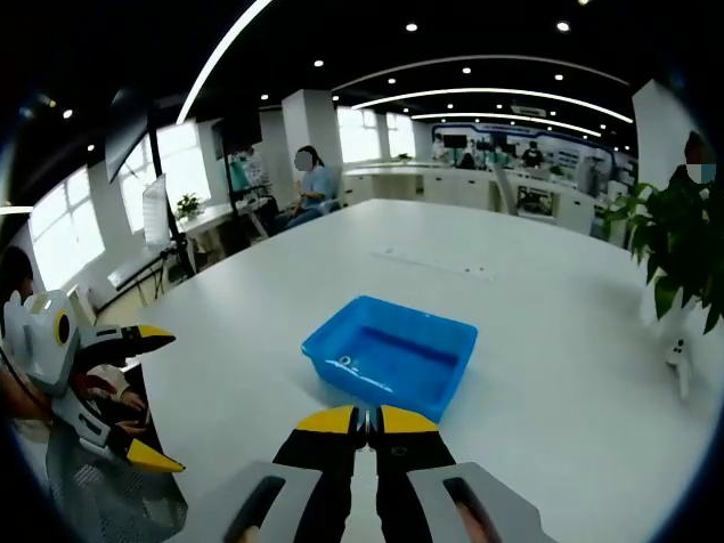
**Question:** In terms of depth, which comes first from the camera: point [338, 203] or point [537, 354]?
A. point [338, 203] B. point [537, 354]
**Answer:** B.

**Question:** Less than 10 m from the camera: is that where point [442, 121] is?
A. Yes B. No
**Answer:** A.

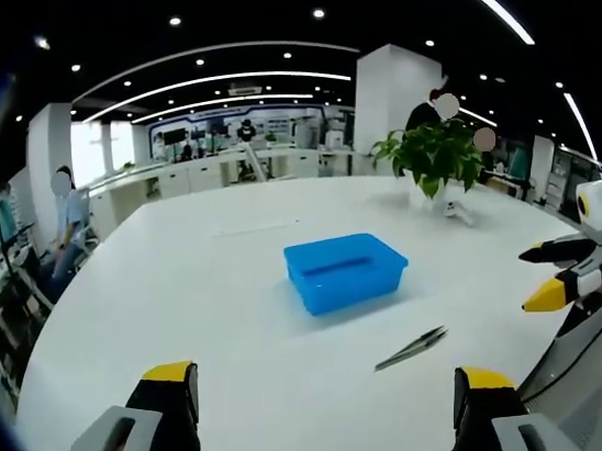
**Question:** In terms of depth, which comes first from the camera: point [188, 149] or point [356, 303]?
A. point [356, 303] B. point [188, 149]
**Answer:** A.

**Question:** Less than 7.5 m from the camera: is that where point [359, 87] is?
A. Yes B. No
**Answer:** A.

